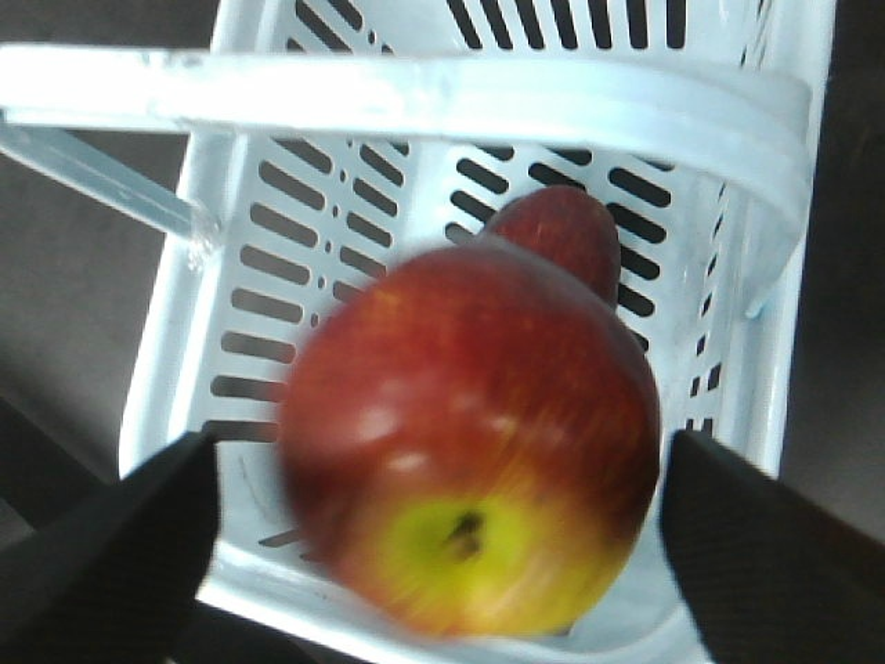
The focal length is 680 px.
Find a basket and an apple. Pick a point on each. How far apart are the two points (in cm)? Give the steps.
Basket: pixel (364, 130), depth: about 11.4 cm
Apple: pixel (472, 425), depth: about 10.4 cm
Difference across the image: about 5.0 cm
Depth difference = 11.4 - 10.4 = 1.0 cm
Straight-line distance = sqrt(difference across the image^2 + depth difference^2) = sqrt(5.0^2 + 1.0^2) = 5.1 cm
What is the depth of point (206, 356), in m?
0.25
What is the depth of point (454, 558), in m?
0.11
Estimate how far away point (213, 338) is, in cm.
24.8
